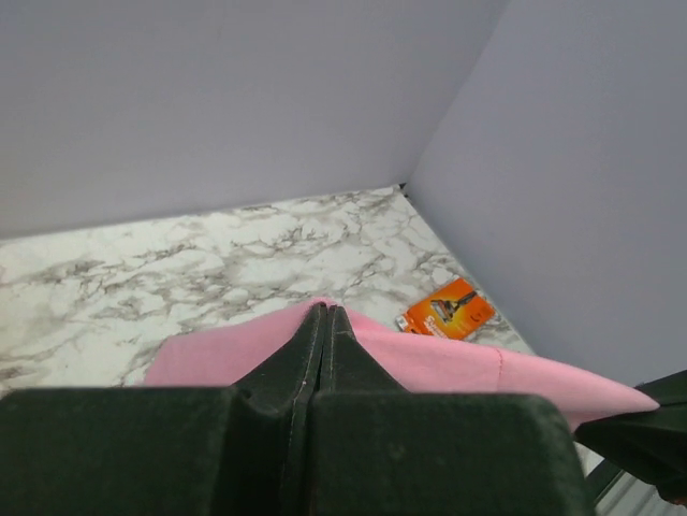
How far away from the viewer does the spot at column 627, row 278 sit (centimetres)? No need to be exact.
72 cm.
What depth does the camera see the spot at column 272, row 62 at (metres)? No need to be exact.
0.62 m.
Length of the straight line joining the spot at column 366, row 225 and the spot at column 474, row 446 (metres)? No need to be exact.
0.89 m.
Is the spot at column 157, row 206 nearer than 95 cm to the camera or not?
Yes.
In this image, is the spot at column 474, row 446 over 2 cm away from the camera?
Yes.
